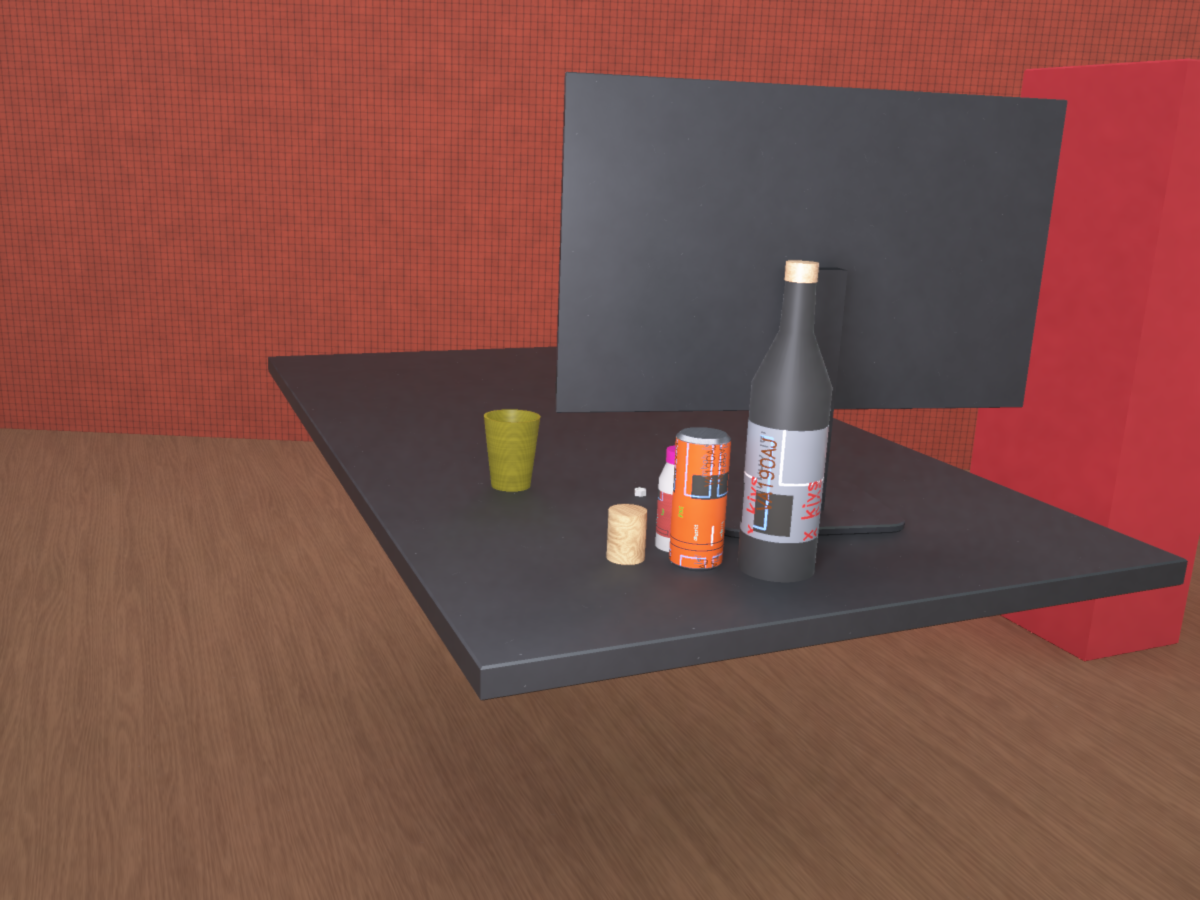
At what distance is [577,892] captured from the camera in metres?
1.685

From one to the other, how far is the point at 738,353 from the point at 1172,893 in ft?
4.071

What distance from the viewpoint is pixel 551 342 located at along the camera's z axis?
4004mm

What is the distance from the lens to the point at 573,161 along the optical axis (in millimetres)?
1099

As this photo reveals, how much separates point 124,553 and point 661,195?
2.339 metres

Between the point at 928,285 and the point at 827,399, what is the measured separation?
288mm

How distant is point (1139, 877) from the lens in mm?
1776

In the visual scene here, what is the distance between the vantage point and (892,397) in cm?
124.5

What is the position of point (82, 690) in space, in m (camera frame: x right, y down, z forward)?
(-1.056, 0.491, 2.229)

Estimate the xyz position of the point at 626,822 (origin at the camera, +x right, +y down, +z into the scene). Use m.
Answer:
(0.045, 0.636, 1.866)

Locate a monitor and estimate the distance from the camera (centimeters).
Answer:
(799, 185), 115.5 centimeters

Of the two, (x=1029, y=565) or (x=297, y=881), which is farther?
(x=297, y=881)

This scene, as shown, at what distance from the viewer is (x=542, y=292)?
3956 millimetres

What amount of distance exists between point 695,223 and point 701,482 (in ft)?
0.942

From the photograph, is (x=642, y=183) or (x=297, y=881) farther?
(x=297, y=881)

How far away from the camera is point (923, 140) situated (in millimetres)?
1171

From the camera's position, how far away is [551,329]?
13.095 ft

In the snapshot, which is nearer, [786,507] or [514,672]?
[514,672]

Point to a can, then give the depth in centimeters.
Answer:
(699, 498), 104.4 centimeters
